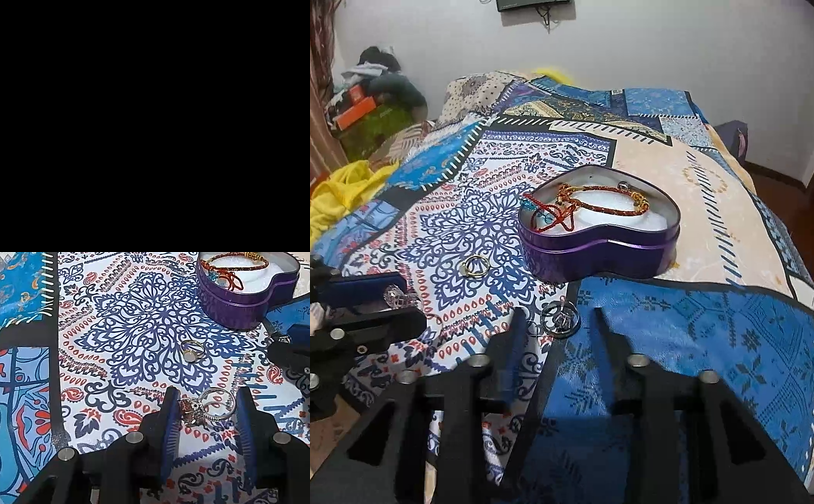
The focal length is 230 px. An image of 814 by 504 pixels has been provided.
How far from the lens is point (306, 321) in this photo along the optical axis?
0.538 feet

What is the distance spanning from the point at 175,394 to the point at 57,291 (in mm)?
170

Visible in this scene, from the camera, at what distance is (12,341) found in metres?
0.151

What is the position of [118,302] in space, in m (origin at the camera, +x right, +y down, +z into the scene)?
(-0.034, -0.065, 0.196)

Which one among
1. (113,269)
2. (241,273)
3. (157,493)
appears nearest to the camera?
(157,493)

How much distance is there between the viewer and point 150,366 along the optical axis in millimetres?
155

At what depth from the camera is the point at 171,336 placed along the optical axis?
173 mm

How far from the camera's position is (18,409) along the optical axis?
0.386 ft

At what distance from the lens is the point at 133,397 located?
0.133 meters

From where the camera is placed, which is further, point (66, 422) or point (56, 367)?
point (56, 367)

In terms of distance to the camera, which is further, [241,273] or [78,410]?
[241,273]

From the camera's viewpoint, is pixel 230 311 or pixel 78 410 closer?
pixel 78 410

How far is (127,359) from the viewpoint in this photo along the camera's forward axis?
158 millimetres

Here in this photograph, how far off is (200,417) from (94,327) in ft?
0.358

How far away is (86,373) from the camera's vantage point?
0.147 metres

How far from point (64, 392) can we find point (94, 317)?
0.082m

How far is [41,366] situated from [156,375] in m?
0.080

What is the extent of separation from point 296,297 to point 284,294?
2.7 centimetres

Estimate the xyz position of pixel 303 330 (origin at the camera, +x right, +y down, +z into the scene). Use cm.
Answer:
(11.3, -3.4, 14.8)

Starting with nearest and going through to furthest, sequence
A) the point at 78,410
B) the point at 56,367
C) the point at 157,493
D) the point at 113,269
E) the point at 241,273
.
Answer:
the point at 157,493
the point at 78,410
the point at 56,367
the point at 241,273
the point at 113,269

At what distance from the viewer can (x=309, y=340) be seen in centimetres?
14.6

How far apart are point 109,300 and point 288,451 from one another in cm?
18.4

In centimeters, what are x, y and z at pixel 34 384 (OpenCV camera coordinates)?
(-7.8, 0.7, 13.5)
